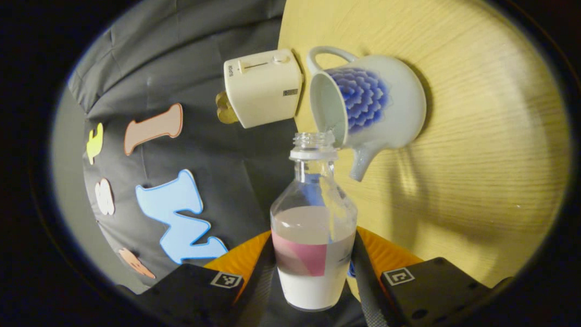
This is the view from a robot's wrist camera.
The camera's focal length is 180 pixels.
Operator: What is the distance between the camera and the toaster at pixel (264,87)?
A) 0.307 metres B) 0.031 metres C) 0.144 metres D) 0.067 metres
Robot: A)
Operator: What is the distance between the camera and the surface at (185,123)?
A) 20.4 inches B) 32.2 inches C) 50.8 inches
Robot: A)
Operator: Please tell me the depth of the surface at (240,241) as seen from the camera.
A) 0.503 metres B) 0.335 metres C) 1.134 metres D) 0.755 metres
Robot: A)
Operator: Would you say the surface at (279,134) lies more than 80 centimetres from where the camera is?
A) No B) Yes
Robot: A)
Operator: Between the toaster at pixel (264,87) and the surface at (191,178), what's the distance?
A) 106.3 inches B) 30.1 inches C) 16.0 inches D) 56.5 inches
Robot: C)
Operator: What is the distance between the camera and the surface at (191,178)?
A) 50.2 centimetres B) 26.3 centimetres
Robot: A)
